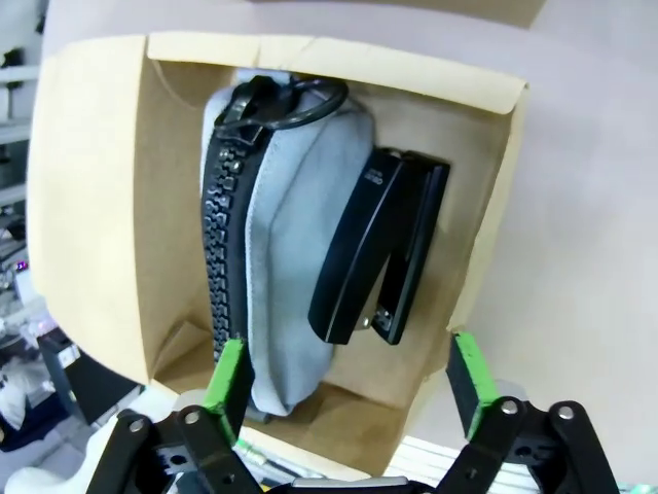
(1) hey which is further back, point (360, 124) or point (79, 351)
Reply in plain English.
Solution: My answer is point (79, 351).
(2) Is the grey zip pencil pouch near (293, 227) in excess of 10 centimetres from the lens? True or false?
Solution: True
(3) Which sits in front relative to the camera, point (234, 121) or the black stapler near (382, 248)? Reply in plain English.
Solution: Point (234, 121).
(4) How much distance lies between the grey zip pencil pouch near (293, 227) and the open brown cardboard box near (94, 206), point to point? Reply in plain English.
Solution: About 14.2 centimetres, straight-line.
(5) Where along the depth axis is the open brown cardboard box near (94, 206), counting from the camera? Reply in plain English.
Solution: 20.9 centimetres from the camera.
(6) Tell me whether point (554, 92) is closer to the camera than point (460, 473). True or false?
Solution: False
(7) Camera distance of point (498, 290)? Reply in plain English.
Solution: Its depth is about 22.3 centimetres.
